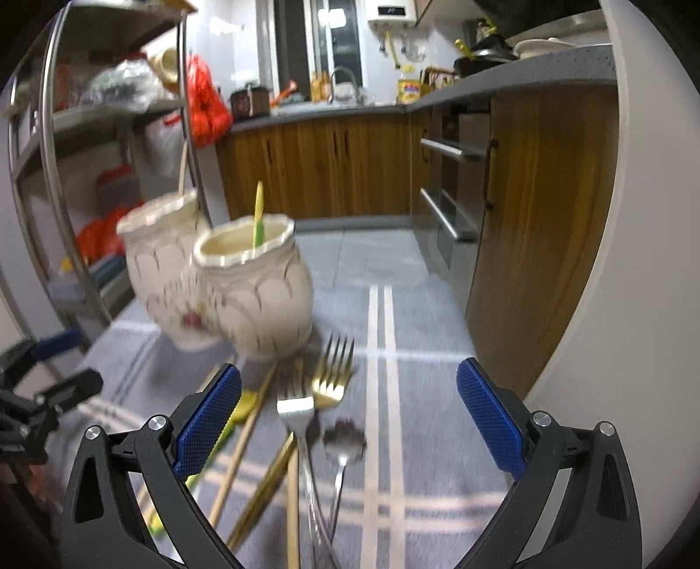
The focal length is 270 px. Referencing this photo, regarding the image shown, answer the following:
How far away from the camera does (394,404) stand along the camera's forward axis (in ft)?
0.567

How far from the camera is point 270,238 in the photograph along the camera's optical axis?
0.216 meters

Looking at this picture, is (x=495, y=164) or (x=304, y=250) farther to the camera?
(x=304, y=250)

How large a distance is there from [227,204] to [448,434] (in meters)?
1.851

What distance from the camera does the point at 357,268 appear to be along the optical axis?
4.410 feet

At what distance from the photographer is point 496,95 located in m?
0.357

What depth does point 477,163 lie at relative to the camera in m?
0.521

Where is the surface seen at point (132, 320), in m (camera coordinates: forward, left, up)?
(0.266, 0.285, -0.040)

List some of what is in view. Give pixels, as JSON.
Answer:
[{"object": "forks", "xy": [315, 394]}]

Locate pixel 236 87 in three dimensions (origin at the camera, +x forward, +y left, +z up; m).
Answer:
(1.489, 0.877, 1.536)

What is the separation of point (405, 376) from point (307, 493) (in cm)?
11.0

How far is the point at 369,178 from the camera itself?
4.961 ft

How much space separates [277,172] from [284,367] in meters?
1.566

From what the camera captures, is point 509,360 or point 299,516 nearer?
point 299,516

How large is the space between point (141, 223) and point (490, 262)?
58.2cm

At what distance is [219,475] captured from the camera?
0.129 metres

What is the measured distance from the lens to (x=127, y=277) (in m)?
0.504

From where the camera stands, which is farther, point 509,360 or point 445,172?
point 445,172
